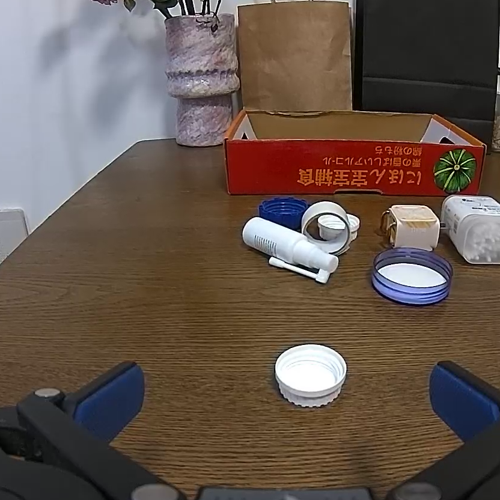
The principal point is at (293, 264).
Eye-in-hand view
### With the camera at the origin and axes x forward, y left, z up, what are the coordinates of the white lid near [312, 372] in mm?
(252, -14, -68)

